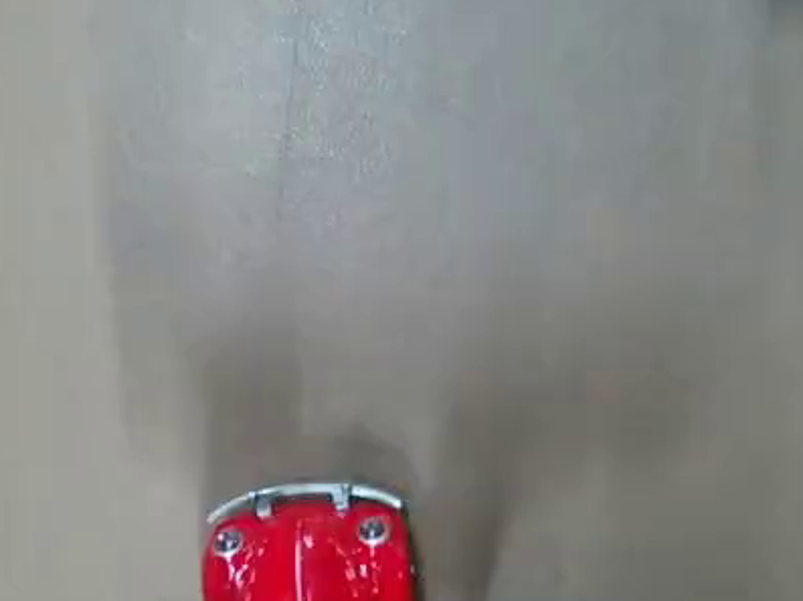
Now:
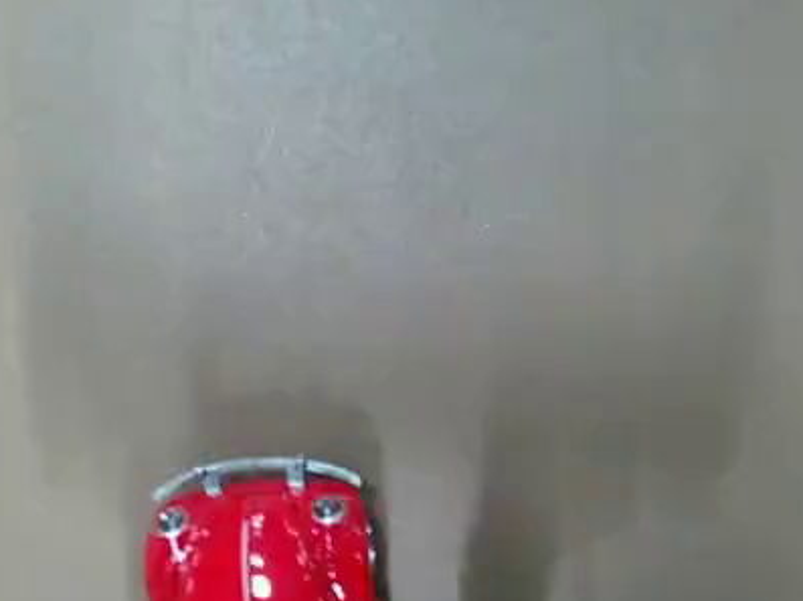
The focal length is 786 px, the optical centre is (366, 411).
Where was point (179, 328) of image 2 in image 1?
[250, 460]
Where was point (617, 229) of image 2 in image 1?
[658, 403]
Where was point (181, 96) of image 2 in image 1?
[268, 254]
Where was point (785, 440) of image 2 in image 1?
[796, 598]
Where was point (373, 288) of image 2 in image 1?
[431, 438]
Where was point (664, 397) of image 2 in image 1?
[689, 553]
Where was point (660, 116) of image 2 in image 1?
[704, 306]
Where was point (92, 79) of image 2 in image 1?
[187, 233]
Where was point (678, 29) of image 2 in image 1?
[726, 231]
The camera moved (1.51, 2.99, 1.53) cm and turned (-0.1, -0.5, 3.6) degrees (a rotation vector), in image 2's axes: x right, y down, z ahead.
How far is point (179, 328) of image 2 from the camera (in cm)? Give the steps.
Match in image 1: (250, 460)
Lens distortion: small
Without the rotation = (250, 460) rotated by (0.1, 0.5, -3.6) degrees = (260, 466)
Disparity in y = 466 - 328 = 138 px
Pixels from centre = 466 - 411 = 55 px
Depth = (focal length * move down - pixels from centre * move ahead) / disparity = (786 * 2.99 - 55 * 1.53) / 138 = (2350.14 - 84.15) / 138 = 2265.99 / 138 = 16.4 cm
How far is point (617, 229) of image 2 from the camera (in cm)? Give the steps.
Match in image 1: (658, 403)
Lens distortion: small
Without the rotation = (658, 403) rotated by (0.1, 0.5, -3.6) degrees = (665, 383)
Disparity in y = 383 - 229 = 154 px
Pixels from centre = 383 - 411 = -28 px
Depth = (focal length * move down - pixels from centre * move ahead) / disparity = (786 * 2.99 - (-28) * 1.53) / 154 = (2350.14 - (-42.84)) / 154 = 2392.98 / 154 = 15.5 cm
